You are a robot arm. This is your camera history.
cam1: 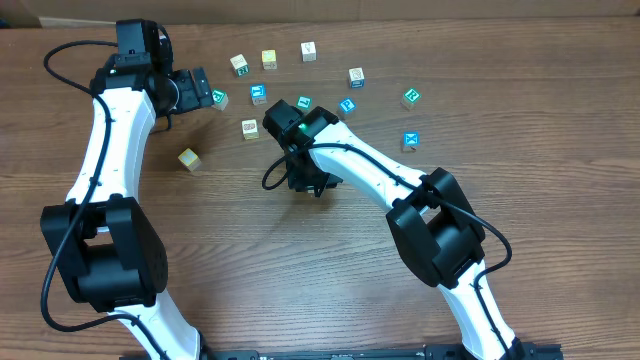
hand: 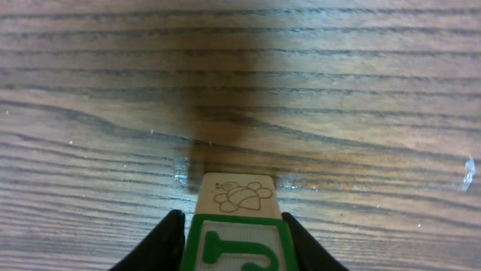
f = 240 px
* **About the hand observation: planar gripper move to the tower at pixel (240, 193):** 1 mm to the right, 13 mm up
